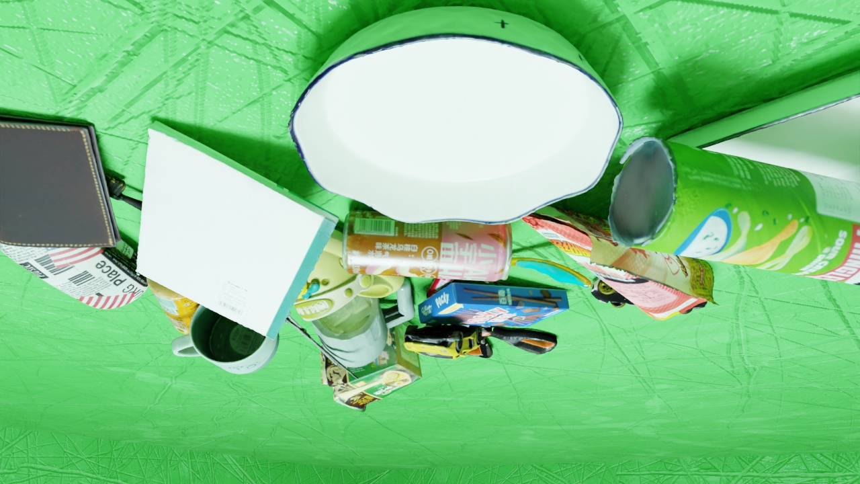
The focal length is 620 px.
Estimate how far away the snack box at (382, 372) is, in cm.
83.3
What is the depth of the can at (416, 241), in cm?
55.5
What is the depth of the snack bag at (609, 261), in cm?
53.3
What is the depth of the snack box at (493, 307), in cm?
71.7
